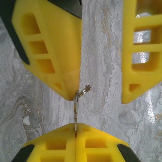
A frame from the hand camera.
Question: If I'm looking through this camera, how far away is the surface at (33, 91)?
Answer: around 0.290 meters

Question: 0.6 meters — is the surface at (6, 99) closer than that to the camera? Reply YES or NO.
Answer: YES

